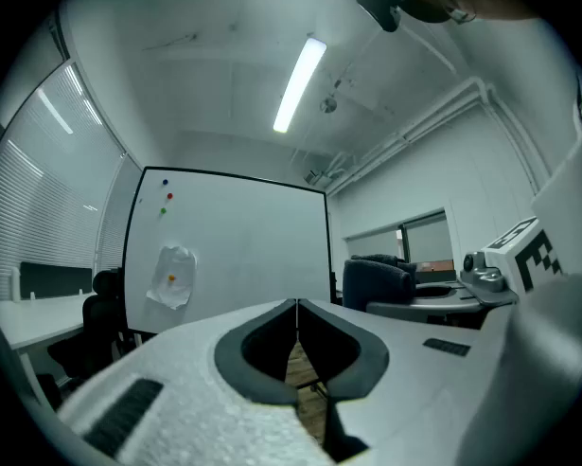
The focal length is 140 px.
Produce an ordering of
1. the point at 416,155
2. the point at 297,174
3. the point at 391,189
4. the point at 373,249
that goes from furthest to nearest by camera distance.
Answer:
the point at 297,174 > the point at 373,249 > the point at 391,189 > the point at 416,155

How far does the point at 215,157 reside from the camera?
2557 mm

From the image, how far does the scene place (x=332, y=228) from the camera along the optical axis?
328.9cm

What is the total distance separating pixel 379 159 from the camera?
1.96 meters

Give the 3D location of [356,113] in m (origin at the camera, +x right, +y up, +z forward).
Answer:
(1.135, 2.110, 1.923)

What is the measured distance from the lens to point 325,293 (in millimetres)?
847

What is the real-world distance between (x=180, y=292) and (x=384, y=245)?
2.83m

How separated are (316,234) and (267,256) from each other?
35.1cm

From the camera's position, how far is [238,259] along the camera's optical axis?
70.2cm

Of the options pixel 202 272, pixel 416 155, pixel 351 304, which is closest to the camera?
pixel 351 304

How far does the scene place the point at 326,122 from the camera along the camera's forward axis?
225.1 cm

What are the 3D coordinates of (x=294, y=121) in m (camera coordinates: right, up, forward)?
(0.059, 2.100, 2.284)

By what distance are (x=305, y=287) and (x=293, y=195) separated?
57.9cm

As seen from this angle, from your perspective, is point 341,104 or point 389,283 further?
point 341,104

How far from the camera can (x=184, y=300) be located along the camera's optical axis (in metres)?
0.55

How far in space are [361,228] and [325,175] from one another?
1432 mm

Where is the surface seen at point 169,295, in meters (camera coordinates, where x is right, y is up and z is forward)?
(-0.575, -0.295, 0.534)

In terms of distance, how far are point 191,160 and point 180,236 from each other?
9.020 ft

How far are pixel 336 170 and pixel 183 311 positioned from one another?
10.279 feet

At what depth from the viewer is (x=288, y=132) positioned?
2.55 metres

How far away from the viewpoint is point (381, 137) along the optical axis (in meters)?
2.12

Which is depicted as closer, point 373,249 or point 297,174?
point 373,249

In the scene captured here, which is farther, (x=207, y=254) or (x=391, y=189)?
(x=391, y=189)
